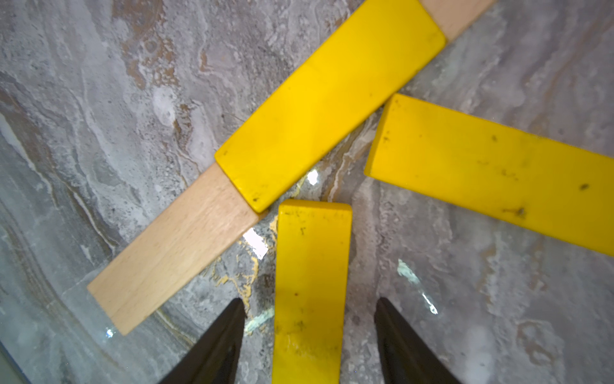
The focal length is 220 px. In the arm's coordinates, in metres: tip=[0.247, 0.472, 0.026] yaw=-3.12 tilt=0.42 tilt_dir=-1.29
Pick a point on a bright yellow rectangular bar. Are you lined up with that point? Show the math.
Bright yellow rectangular bar: at (525, 179)
Spot straight below the gripper: (308, 311)
Gap right in the picture: about 0.077 m
Gap up in the picture: about 0.054 m
Picture right, in the arm's axes = (cos(yaw), sin(yaw)) = (cos(-3.12), sin(-3.12)) = (-1.000, -0.022)
Picture up, in the arm's axes = (-sin(yaw), cos(yaw)) = (0.022, -1.000)
Move = gap right * picture right + gap up * picture up = 0.077 * (-1.000, -0.022) + 0.054 * (0.022, -1.000) = (-0.076, -0.056) m
Goal = tip + move = (0.247, 0.472) + (-0.076, -0.056) = (0.171, 0.416) m
Distance to move = sqrt((-0.076)^2 + (-0.056)^2) = 0.094 m
Lined up (within 0.02 m)? 0.094 >= 0.02, so no
